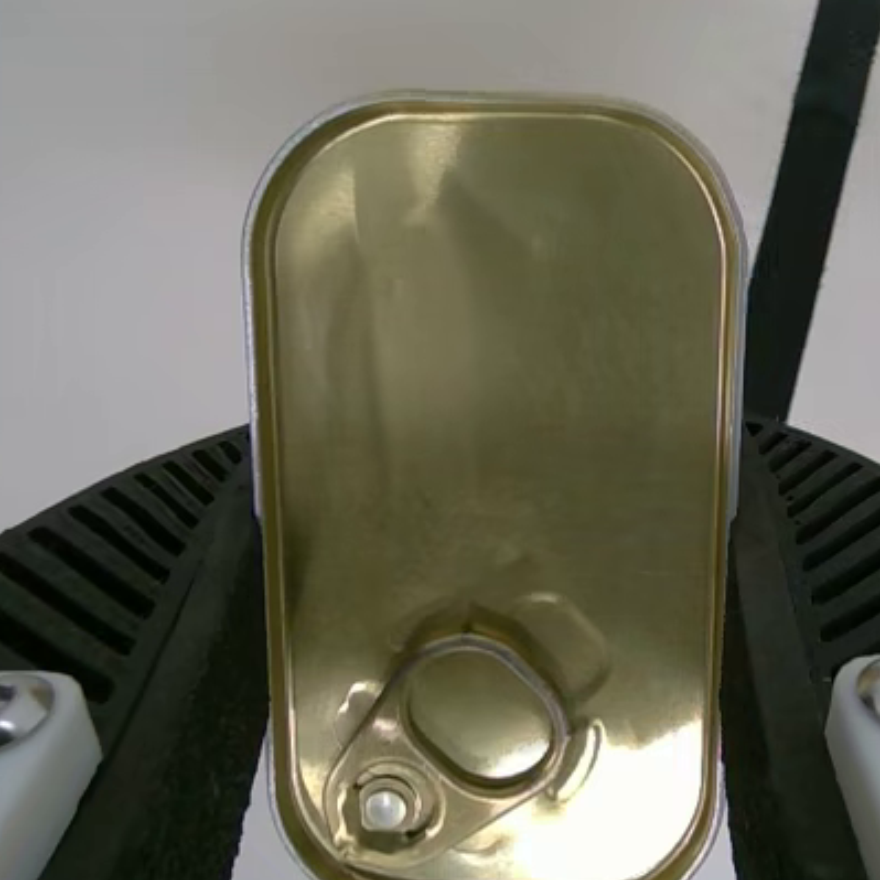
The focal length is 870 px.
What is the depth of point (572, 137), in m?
0.09
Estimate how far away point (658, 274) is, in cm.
9.3
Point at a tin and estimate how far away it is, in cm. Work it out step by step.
Pixel: (488, 331)
Endpoints: (256, 502), (731, 502)
Size in pixels = 731 - 256 = 475 px
Actual size ≈ 5.2 cm
Depth = focal length * actual size / size in pixels = 870 * 5.2 / 475 = 9.5 cm
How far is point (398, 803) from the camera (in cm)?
9.5
